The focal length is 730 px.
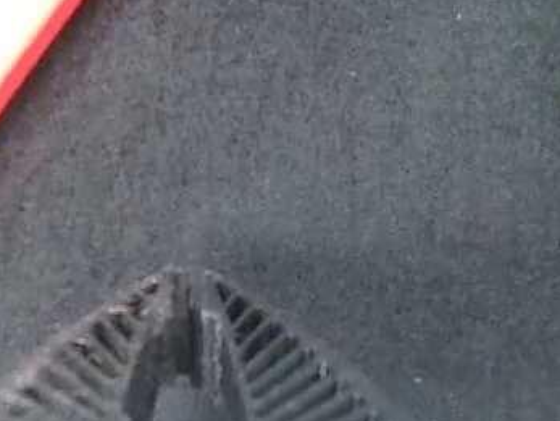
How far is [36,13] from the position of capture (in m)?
0.13

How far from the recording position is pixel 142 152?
0.453 feet

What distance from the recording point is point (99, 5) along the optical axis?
0.14 meters

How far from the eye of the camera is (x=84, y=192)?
0.448 feet

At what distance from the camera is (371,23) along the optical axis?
143 millimetres

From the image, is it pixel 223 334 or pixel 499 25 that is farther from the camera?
pixel 499 25

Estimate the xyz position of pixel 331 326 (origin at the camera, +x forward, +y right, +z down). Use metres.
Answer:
(0.136, 0.009, 0.021)

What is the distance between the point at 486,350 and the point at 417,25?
6.3cm

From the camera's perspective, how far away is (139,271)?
0.441 ft

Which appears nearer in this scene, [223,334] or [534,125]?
[223,334]

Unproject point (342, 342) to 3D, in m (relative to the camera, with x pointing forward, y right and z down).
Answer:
(0.136, 0.011, 0.024)

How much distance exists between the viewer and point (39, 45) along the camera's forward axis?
13.1 cm

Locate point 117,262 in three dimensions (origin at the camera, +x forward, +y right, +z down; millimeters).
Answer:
(134, -30, 10)

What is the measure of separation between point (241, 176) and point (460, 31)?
51 millimetres

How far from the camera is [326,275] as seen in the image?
137 mm

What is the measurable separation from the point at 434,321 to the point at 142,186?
0.196ft

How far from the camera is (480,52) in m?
0.14

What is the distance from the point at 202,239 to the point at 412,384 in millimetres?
47

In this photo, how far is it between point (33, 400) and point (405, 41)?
0.09 metres

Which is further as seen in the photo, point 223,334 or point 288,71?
point 288,71

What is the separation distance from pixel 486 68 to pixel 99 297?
0.09 metres
